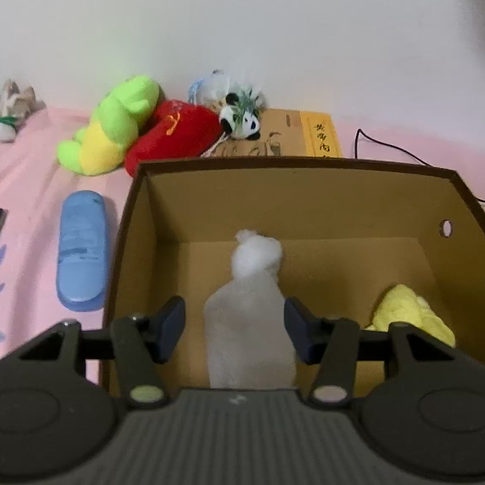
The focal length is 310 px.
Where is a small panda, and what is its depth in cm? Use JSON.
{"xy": [241, 118], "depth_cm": 41.3}
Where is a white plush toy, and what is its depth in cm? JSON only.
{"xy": [251, 309], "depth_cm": 24.0}
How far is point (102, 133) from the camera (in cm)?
35.6
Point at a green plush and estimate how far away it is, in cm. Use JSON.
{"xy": [113, 124], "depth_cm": 34.4}
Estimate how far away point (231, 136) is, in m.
0.42
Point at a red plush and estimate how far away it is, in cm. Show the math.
Pixel: (176, 133)
Edge pixels: (134, 143), (218, 116)
Size in pixels = √((218 - 134)² + (143 - 116)²) = 88 px
Real size ≈ 11.8 cm
Distance = focal length · real size / size in pixels = 310 · 11.8 / 88 = 41.6 cm
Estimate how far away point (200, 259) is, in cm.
31.3
